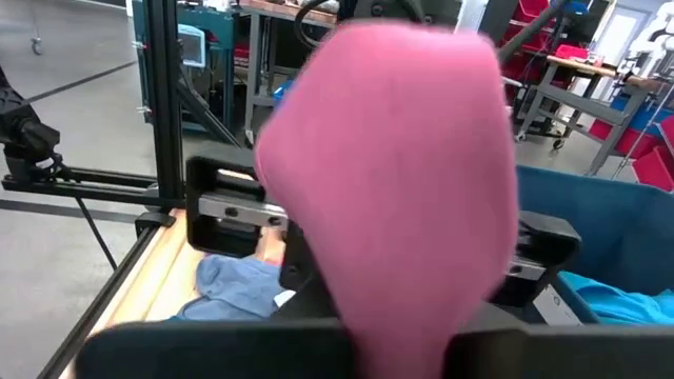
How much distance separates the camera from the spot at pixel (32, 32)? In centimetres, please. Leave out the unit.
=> 405.6
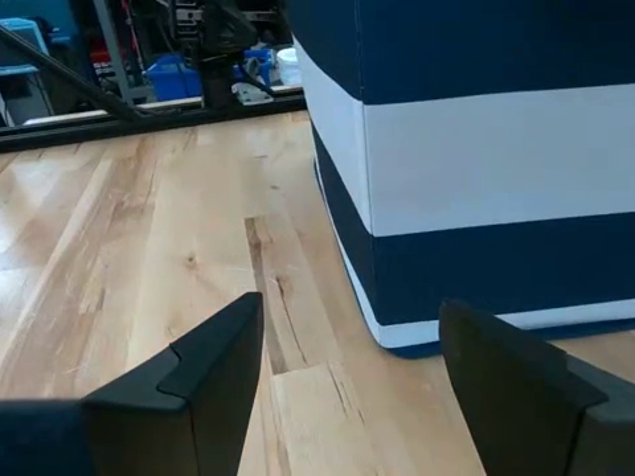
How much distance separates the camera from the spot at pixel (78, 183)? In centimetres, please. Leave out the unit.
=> 52.0
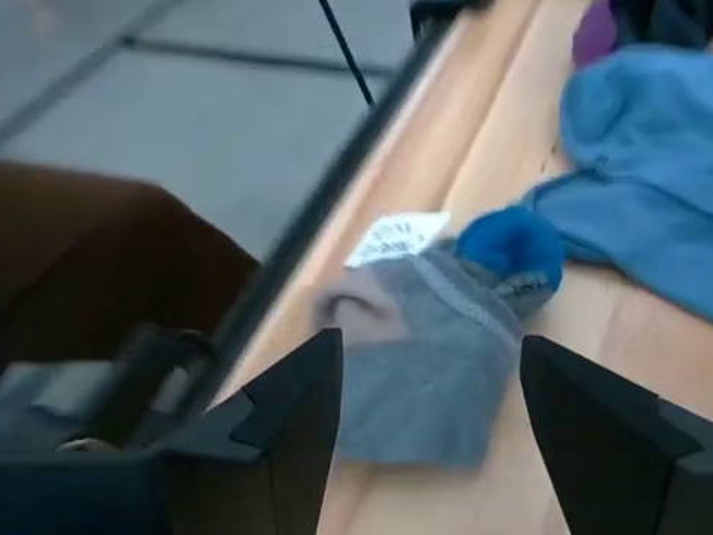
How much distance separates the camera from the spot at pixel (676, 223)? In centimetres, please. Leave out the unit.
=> 19.2
